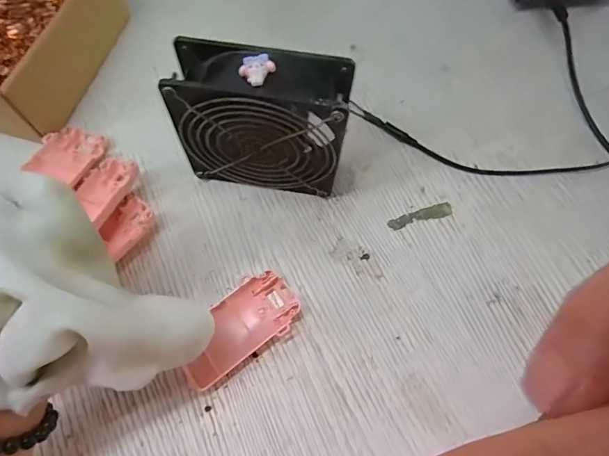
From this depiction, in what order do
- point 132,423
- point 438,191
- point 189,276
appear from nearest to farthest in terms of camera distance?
1. point 132,423
2. point 189,276
3. point 438,191

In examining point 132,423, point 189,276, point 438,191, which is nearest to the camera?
point 132,423

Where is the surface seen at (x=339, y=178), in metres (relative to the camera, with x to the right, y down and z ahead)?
(0.030, -0.044, 0.363)

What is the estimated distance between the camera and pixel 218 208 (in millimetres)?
352

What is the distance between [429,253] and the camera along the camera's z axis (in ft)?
1.12

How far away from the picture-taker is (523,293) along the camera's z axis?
1.086ft

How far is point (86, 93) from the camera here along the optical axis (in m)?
0.38

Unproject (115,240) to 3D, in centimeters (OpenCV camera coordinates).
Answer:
(-15.3, 1.0, 32.6)

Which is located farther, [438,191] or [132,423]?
[438,191]

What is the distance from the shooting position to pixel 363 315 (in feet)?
1.05

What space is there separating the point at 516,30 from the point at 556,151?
143 mm

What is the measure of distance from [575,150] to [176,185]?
35.8cm

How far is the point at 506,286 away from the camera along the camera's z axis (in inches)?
13.09

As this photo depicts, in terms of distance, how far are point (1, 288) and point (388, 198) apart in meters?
0.28

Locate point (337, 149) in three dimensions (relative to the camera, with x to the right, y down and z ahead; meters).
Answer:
(0.022, -0.054, 0.284)

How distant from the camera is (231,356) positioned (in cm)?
30.0

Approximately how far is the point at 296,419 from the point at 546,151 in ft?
1.04

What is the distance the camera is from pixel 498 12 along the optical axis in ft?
1.45

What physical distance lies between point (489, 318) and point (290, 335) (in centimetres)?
15.4

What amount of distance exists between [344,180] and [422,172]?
70 mm

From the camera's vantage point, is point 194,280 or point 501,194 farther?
point 501,194

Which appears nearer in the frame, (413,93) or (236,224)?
(236,224)

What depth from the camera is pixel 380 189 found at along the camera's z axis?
1.182 feet
